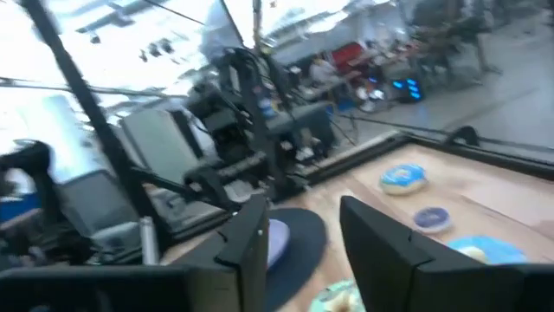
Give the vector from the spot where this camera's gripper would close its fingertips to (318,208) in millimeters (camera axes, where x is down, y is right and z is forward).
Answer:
(94, 79, 515)

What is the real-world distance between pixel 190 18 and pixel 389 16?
2.913 metres

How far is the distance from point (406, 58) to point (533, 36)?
1505 mm

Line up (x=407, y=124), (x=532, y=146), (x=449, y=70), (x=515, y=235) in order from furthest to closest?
(x=449, y=70), (x=407, y=124), (x=532, y=146), (x=515, y=235)

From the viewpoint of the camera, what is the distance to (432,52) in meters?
4.219

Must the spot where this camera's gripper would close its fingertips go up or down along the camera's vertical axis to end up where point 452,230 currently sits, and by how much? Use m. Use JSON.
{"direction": "down", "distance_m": 0.082}

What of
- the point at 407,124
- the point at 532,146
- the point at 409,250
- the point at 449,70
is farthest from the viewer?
the point at 449,70

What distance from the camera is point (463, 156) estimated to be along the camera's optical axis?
56.7 centimetres

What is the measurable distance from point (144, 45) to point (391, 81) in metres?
3.611

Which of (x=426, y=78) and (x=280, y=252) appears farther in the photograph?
(x=426, y=78)

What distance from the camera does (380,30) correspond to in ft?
13.976

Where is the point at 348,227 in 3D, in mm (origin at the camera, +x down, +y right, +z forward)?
(24, 24, 96)

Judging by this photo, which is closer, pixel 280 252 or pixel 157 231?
pixel 280 252

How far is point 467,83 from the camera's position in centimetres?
397.6

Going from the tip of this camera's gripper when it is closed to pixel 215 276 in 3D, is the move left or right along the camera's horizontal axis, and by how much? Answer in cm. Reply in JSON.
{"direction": "left", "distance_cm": 2.1}

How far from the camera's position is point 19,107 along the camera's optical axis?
2944 millimetres

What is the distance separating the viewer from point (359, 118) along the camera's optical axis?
14.093 ft

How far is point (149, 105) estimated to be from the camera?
153.44 inches

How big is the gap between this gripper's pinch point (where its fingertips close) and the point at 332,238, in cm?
40.7

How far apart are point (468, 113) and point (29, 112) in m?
4.853

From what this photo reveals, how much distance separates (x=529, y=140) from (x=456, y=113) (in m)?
1.000

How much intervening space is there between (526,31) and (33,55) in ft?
19.396

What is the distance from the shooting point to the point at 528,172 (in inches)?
16.90

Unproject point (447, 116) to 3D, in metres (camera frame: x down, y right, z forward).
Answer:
(-0.487, 2.007, 3.305)

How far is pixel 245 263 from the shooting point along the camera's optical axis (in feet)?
0.214

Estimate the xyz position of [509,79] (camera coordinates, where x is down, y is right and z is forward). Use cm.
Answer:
(-98.9, 292.6, 351.3)
